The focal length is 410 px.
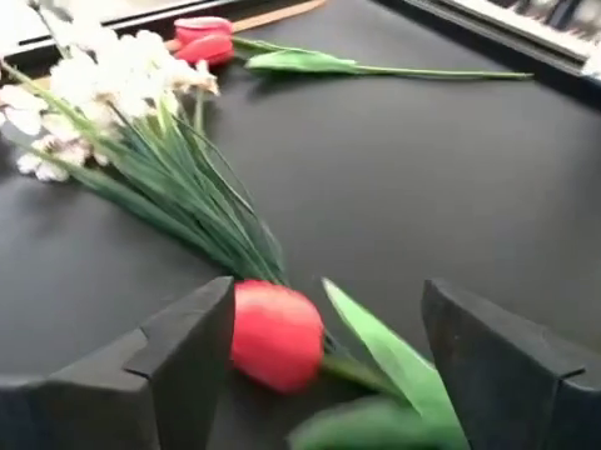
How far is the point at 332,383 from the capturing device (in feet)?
0.544

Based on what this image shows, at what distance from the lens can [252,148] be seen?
0.264 metres

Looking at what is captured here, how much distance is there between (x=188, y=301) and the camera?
0.086 m

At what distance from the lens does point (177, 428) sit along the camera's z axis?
6.6cm

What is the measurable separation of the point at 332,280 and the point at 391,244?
45 mm

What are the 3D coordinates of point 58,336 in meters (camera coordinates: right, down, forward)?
(-0.097, 0.045, 0.159)

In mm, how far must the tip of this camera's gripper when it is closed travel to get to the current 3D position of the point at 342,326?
80

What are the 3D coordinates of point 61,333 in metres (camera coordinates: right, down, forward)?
(-0.096, 0.044, 0.161)

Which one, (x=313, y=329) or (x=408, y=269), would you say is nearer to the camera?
(x=313, y=329)

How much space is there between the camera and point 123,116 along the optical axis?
0.678 feet

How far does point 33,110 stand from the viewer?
201 mm

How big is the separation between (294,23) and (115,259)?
323 millimetres

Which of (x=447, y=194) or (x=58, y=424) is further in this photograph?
(x=447, y=194)

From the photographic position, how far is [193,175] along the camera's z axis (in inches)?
8.00

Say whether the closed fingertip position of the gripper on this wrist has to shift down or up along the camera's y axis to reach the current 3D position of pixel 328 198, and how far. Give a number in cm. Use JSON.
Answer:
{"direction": "up", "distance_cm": 3.6}

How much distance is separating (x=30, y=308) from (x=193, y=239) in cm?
7.3

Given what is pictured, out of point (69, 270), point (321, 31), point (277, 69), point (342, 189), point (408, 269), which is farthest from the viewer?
point (321, 31)

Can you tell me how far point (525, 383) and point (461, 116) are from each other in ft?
1.021

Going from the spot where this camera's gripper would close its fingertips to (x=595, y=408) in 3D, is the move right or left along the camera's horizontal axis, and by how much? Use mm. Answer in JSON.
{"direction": "right", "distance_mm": 30}

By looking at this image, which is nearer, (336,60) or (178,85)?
(178,85)

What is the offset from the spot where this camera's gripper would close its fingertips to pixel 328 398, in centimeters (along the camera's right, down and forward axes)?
(0.2, 4.9, 5.2)

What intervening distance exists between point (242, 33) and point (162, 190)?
0.243 metres

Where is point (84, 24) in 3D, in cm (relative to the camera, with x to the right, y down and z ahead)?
(-12.7, -11.8, 23.6)

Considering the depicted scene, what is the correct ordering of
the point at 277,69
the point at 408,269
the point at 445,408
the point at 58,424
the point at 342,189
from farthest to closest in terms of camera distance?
the point at 277,69
the point at 342,189
the point at 408,269
the point at 445,408
the point at 58,424

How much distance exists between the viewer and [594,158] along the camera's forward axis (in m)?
0.329

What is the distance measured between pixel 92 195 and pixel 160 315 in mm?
161

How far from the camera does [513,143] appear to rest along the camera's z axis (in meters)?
0.324
